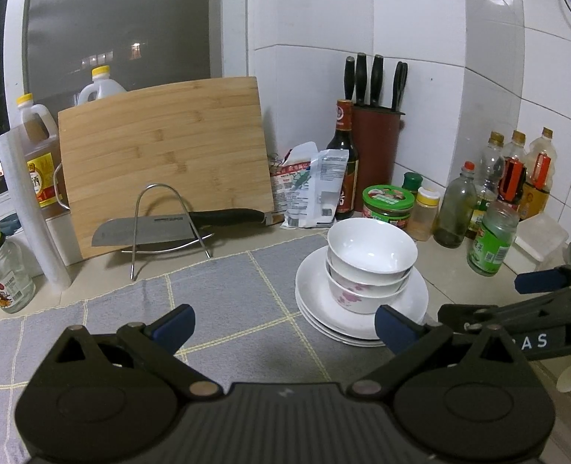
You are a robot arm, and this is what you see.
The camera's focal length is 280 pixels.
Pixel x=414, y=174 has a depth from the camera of 520 millimeters.
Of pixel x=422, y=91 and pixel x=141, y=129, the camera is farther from pixel x=422, y=91.
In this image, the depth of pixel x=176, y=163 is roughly 413 millimeters.
